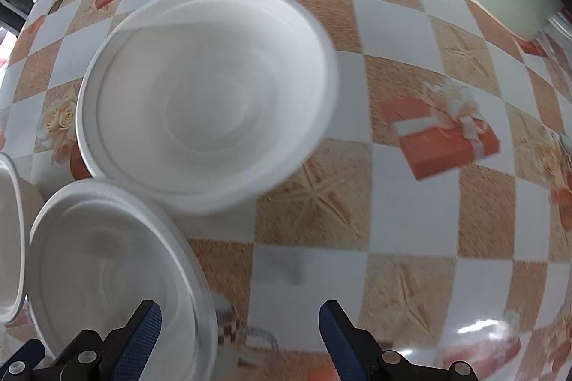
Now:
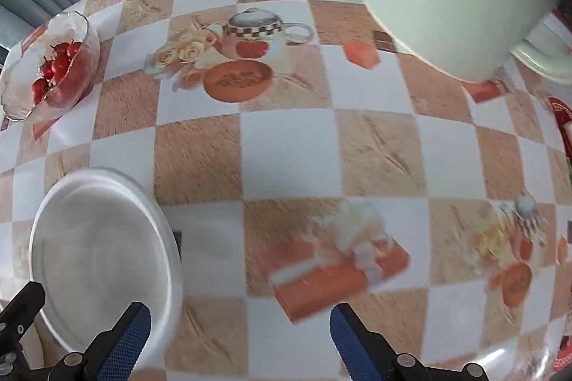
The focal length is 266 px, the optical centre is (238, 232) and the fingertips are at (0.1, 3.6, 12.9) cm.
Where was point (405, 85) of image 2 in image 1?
[474, 19]
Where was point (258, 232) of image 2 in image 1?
[380, 82]
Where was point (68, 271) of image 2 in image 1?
[134, 99]
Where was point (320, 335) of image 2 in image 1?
[441, 201]
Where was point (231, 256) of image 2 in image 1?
[354, 100]
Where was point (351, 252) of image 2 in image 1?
[459, 121]
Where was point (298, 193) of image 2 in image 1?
[410, 62]
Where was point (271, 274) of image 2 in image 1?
[395, 123]
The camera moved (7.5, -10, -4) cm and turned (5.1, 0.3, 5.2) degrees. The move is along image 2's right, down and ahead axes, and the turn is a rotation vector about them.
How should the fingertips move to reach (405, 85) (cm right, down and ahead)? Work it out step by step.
In image 1: (474, 19)
Lens distortion: too large to triangulate
Depth by eye ≈ 17.5 cm
Right of the camera ≈ 15.0 cm
Down from the camera ≈ -13.2 cm
Offset = (right, down, depth) - fingertips = (15.0, -13.2, 17.5) - (0.1, 3.6, 12.9) = (14.9, -16.8, 4.6) cm
Between the fingers? no
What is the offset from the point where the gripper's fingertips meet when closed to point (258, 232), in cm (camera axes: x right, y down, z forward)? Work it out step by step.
In image 1: (380, 82)
Lens distortion: too large to triangulate
Depth by eye ≈ 19.5 cm
Right of the camera = (x - centre x) · depth / focal length = (258 - 238) · 19.5 / 266 = 1.5 cm
Down from the camera = (y - centre y) · depth / focal length = (232 - 232) · 19.5 / 266 = 0.0 cm
Offset = (right, down, depth) - fingertips = (1.5, 0.0, 19.5) - (0.1, 3.6, 12.9) = (1.4, -3.6, 6.6) cm
Between the fingers? no
